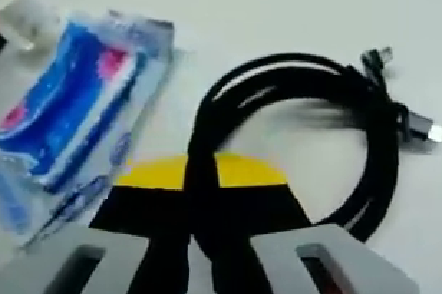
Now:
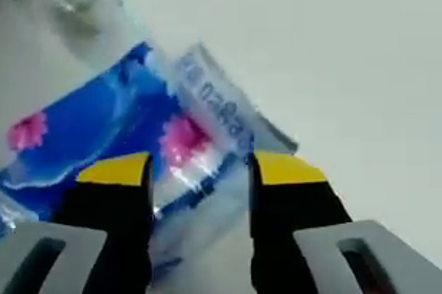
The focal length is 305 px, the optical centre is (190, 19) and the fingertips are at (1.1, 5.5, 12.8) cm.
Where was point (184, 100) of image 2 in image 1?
[105, 40]
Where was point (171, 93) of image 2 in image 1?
[93, 35]
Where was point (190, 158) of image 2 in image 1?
[116, 71]
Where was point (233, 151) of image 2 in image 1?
[141, 51]
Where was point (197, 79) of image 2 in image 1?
[111, 26]
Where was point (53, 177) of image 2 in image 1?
[30, 119]
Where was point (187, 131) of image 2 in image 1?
[111, 57]
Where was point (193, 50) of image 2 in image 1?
[108, 11]
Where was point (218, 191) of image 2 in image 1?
[140, 81]
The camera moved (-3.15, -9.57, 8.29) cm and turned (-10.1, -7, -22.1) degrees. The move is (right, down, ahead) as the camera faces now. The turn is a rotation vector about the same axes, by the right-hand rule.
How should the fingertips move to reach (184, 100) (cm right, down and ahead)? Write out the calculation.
Match in image 1: (105, 40)
Lens distortion: small
Corrected for the turn = (105, 40) rotated by (10.1, 7, 22.1) degrees = (151, -39)
Parallax in y = -39 - 100 = -139 px
Pixels from centre = -39 - 19 = -58 px
Depth = (focal length * move down - pixels from centre * move ahead) / parallax = (305 * (-9.57) - (-58) * 8.29) / (-139) = (-2918.85 - (-480.82)) / (-139) = -2438.03 / (-139) = 17.5 cm
Right of the camera = (x - centre x) * depth / focal length = (184 - 190) * 17.5 / 305 = -0.3 cm
Down from the camera = (y - centre y) * depth / focal length = (100 - 19) * 17.5 / 305 = 4.6 cm
Offset = (right, down, depth) - fingertips = (-0.3, 4.6, 17.5) - (1.1, 5.5, 12.8) = (-1.4, -0.9, 4.7) cm
If I closed now, would that point be between the fingertips? no
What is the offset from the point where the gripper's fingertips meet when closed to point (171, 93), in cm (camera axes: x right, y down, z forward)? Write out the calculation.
Match in image 1: (93, 35)
Lens distortion: small
Corrected for the turn = (93, 35) rotated by (10.1, 7, 22.1) degrees = (142, -48)
Parallax in y = -48 - 93 = -141 px
Pixels from centre = -48 - 19 = -67 px
Depth = (focal length * move down - pixels from centre * move ahead) / parallax = (305 * (-9.57) - (-67) * 8.29) / (-141) = (-2918.85 - (-555.43)) / (-141) = -2363.42 / (-141) = 16.8 cm
Right of the camera: about -1.1 cm
Down from the camera: about 4.2 cm
Offset = (right, down, depth) - fingertips = (-1.1, 4.2, 16.8) - (1.1, 5.5, 12.8) = (-2.2, -1.3, 4.0) cm
If I closed now, would that point be between the fingertips? no
